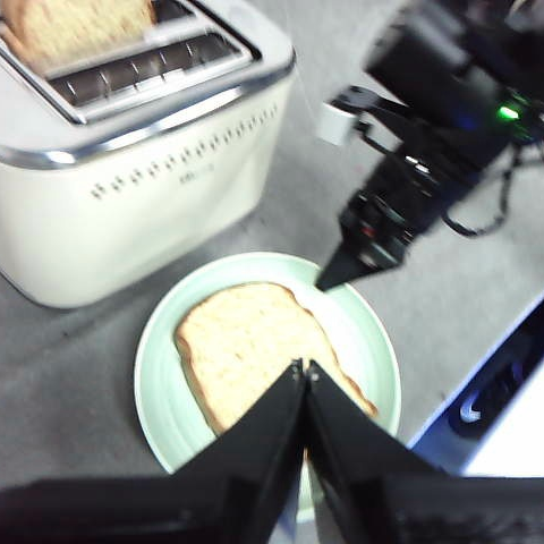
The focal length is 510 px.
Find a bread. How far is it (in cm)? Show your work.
Pixel: (239, 339)
Edge pixels: (205, 414), (324, 334)
Apparent span = sqrt((324 - 205)^2 + (414 - 334)^2) = 143 px
Real span: about 11.8 cm
Depth = focal length * real span / apparent span = 510 * 11.8 / 143 = 42.1 cm
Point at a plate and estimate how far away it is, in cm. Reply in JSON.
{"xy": [173, 424], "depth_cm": 38.8}
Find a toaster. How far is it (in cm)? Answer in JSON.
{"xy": [93, 169], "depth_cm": 30.6}
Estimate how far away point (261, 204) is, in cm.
55.1
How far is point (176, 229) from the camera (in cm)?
42.5
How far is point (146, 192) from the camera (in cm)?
35.7
